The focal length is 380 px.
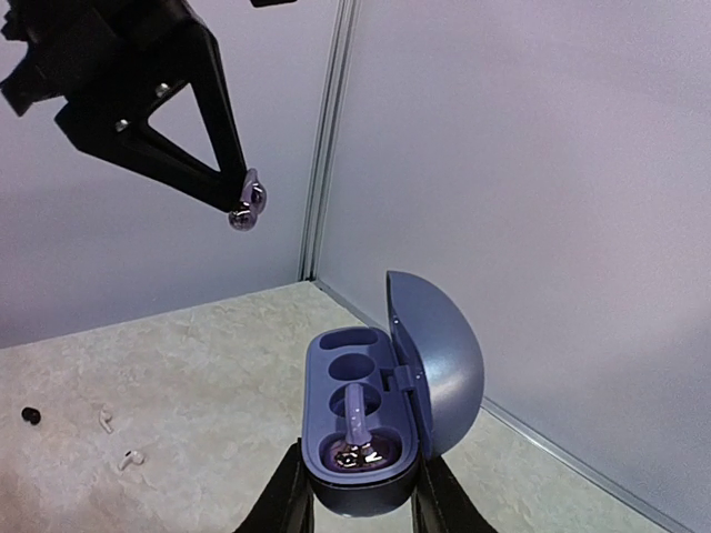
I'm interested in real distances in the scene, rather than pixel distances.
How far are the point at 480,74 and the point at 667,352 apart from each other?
1.473ft

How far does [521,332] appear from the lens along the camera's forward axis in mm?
499

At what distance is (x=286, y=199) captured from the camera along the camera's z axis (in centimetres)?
74.6

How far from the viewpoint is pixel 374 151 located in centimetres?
65.3

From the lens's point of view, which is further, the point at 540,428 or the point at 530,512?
the point at 540,428

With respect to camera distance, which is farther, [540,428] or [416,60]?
[416,60]

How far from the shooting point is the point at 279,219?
756 millimetres

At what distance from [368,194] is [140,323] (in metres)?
0.46

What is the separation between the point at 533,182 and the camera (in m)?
0.45

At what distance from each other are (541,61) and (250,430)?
0.60m

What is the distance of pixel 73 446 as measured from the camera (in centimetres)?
31.7

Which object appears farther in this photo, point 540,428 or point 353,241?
point 353,241

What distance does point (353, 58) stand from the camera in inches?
25.63

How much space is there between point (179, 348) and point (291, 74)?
20.10 inches

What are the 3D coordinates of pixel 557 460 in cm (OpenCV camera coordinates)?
(27.7, 27.1, 42.8)

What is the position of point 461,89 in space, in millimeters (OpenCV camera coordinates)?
(155, -261, 507)

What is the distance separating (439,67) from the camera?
0.52 m

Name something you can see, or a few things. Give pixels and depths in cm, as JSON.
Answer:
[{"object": "open charging case", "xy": [372, 411], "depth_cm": 9.2}]
